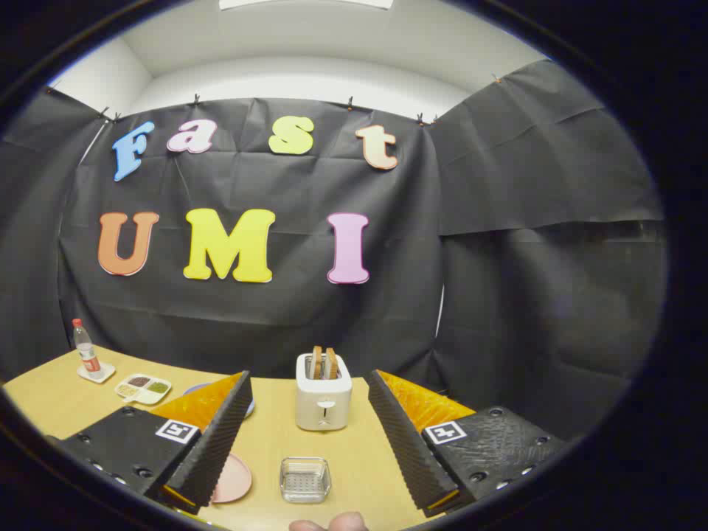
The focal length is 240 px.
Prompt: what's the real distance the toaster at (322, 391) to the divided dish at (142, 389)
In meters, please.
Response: ~0.520 meters.

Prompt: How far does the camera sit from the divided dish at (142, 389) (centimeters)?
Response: ~35.5 centimeters.

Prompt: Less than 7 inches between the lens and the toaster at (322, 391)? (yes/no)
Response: No.

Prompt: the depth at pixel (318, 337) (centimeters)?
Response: ~85.1 centimeters.

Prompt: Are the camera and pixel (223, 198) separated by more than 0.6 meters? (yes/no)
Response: Yes.

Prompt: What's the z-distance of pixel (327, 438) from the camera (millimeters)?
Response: ~399 millimeters.

